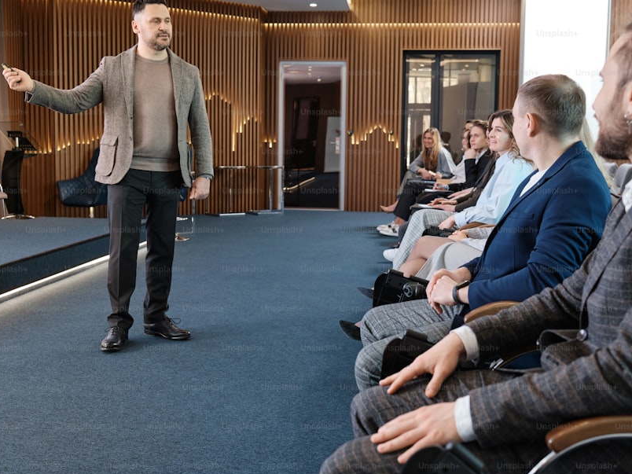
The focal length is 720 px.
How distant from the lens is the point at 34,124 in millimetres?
9880

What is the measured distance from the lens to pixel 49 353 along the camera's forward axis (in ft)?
12.0

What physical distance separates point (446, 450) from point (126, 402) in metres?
2.17

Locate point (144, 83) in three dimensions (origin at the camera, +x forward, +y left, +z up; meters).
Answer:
(3.74, 0.89, 0.79)

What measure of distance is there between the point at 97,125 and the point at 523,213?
883cm

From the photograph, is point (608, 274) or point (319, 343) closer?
point (608, 274)

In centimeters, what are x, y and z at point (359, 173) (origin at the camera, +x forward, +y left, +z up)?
(1225, -74, 108)

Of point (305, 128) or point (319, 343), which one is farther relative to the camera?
point (305, 128)

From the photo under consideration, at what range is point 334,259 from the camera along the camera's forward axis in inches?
276

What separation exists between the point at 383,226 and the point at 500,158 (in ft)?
15.6

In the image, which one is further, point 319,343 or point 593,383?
point 319,343

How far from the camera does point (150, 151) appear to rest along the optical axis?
372cm

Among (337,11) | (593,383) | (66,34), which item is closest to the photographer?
(593,383)

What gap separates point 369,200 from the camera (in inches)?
486

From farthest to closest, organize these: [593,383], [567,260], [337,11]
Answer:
[337,11], [567,260], [593,383]

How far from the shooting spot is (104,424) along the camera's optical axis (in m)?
2.72

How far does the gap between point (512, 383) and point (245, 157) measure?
10564 millimetres

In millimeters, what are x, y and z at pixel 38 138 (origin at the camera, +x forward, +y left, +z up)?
(9893, 3791, 1344)

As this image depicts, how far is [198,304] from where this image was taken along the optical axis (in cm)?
491

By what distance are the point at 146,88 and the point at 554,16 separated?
7985mm

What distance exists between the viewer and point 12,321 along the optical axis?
14.1ft

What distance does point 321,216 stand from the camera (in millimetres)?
11331

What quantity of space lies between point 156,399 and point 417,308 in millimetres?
1158
